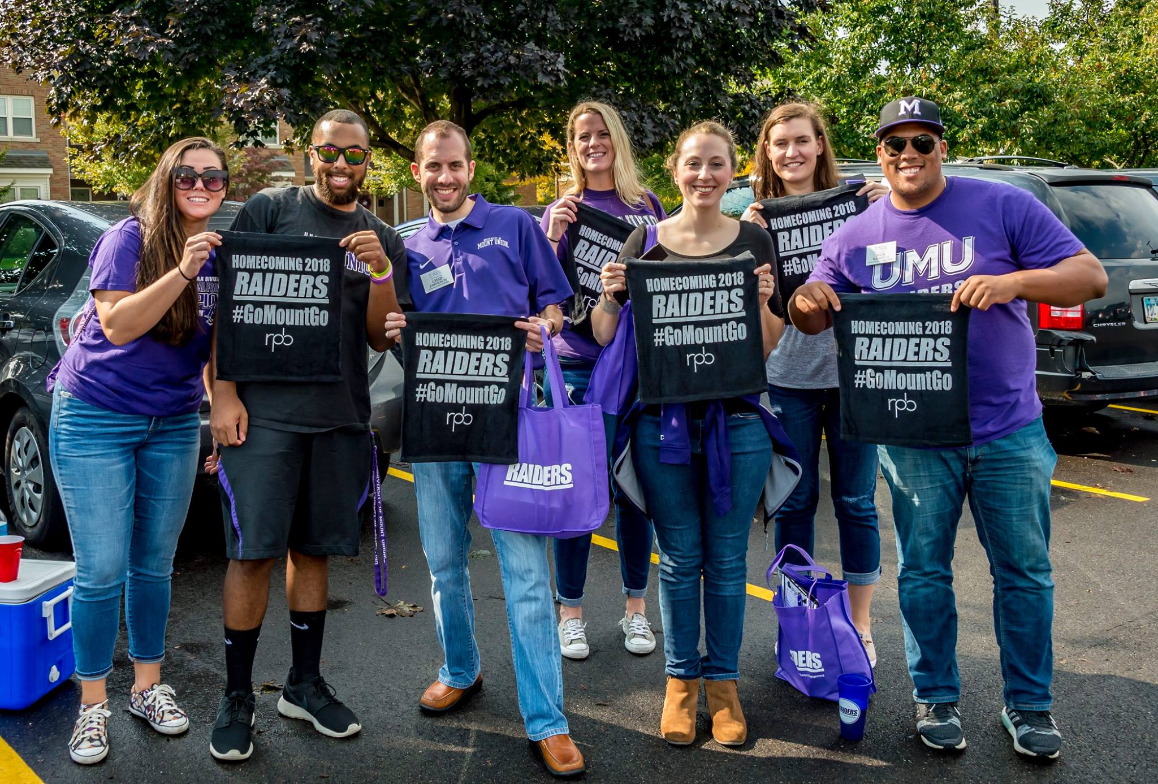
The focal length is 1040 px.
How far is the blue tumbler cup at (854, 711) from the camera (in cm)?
354.1
